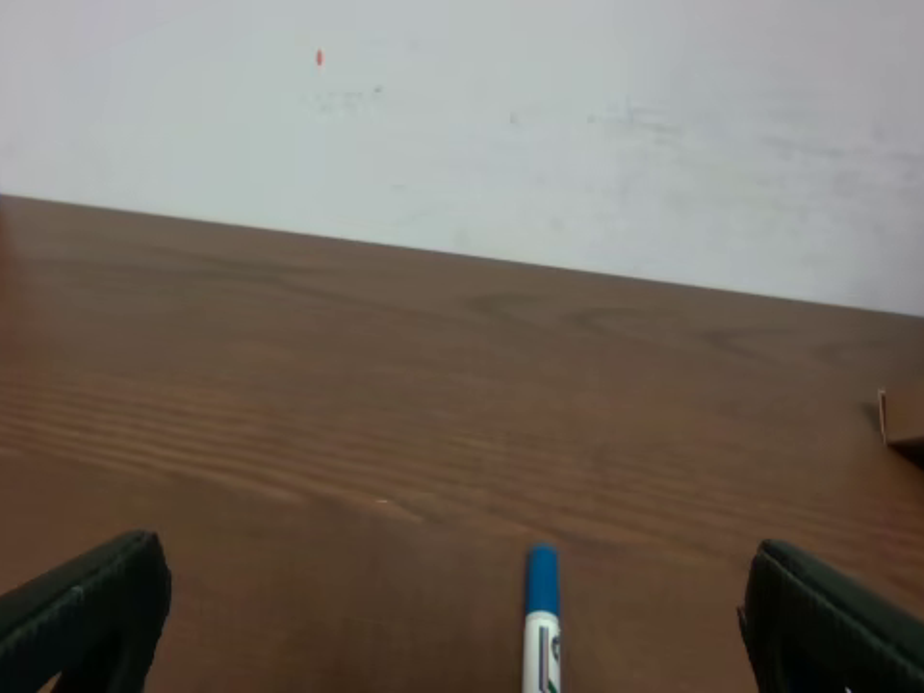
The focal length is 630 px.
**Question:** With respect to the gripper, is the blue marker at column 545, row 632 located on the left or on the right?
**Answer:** Right.

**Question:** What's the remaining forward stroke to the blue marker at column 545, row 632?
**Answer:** Approximately 108 mm.

